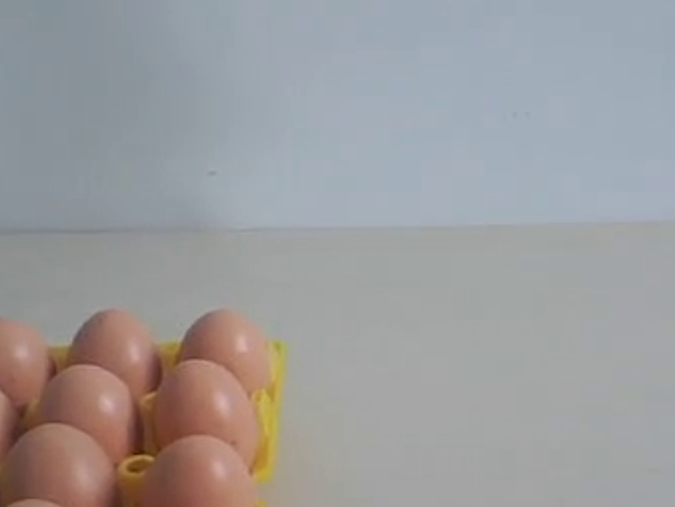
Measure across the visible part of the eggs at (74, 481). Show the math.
Actual size ≈ 4.1 cm
Opposite edges: (4, 460), (118, 494)
Apparent size = √((118 − 4)² + (494 − 460)²) = 119 px
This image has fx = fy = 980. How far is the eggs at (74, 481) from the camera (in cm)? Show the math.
Depth = focal length × actual size / apparent size = 980 × 4.1 / 119 = 33.8 cm
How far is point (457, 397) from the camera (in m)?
0.512
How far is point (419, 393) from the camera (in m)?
0.515
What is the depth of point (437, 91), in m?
0.652
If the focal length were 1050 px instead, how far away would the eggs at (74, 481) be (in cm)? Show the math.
Depth = focal length × actual size / apparent size = 1050 × 4.1 / 119 = 36.2 cm
